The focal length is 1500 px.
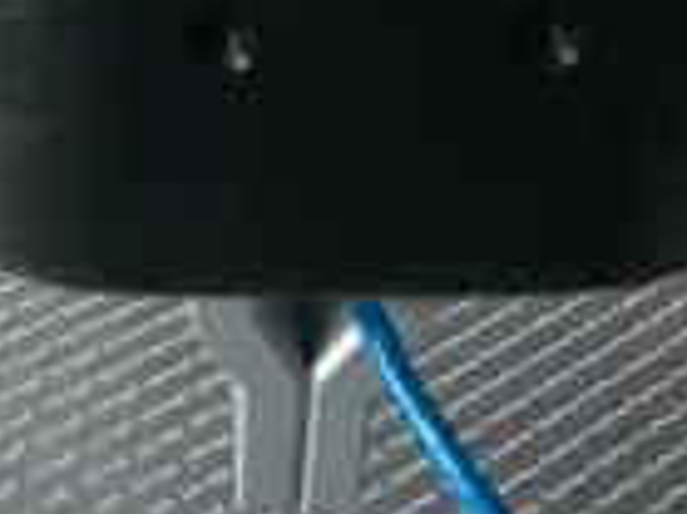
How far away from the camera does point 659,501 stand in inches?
23.40

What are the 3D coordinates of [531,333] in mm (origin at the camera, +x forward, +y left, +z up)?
(665, -81, -34)

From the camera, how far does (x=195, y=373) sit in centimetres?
61.9

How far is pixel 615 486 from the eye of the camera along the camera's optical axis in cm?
59.8

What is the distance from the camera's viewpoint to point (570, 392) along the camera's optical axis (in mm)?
638

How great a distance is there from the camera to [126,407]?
59.8 cm

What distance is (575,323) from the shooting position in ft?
2.213

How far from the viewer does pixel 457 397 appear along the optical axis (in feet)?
2.055

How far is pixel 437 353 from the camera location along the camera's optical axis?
2.124ft

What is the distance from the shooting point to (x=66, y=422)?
23.10 inches
